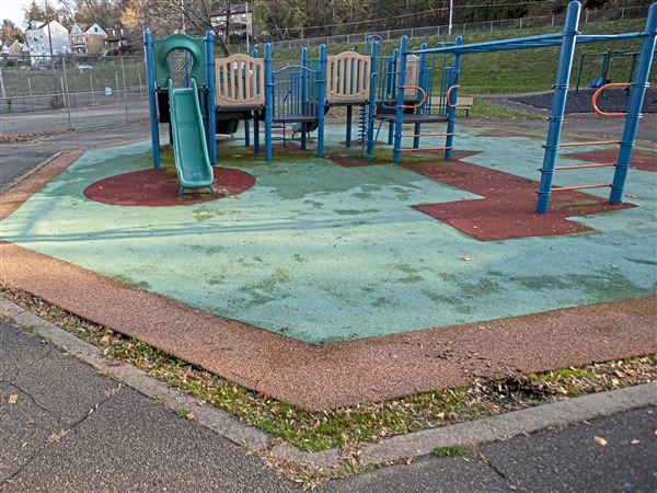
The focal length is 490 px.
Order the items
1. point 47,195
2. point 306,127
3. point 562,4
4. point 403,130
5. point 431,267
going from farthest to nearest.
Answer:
1. point 562,4
2. point 403,130
3. point 306,127
4. point 47,195
5. point 431,267

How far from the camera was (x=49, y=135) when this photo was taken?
52.4 ft

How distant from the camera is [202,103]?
9.93 metres

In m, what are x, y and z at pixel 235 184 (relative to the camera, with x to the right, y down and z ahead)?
(-1.58, -1.06, 8.34)

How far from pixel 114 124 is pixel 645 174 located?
1745cm

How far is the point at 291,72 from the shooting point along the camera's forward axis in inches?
445

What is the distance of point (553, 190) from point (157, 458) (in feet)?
19.9

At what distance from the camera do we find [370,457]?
92.8 inches

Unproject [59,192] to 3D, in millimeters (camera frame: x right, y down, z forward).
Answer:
(-4398, -887, 8000)

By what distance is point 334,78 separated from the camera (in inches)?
414

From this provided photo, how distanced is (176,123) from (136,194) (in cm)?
172

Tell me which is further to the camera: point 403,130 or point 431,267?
point 403,130

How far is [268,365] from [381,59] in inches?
382

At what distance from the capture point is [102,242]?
552 centimetres

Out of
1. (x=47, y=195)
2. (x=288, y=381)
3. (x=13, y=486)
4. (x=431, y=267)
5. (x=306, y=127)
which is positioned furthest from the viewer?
(x=306, y=127)

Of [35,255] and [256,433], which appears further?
[35,255]

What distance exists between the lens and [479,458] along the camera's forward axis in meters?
2.34

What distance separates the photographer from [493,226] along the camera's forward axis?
238 inches

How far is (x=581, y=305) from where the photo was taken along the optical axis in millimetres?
3965

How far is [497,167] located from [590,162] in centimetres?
202

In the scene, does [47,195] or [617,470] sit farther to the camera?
[47,195]

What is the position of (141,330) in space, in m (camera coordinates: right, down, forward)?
(-1.37, 0.61, 3.59)

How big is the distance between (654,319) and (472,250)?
185 cm
